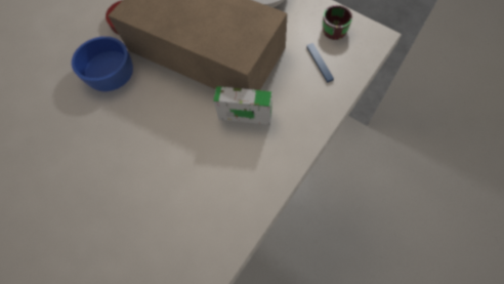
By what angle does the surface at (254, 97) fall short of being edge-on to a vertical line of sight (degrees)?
90

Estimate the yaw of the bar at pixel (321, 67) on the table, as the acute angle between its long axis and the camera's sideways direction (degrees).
69

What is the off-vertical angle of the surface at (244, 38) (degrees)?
90

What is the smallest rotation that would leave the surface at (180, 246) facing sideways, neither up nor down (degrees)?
90

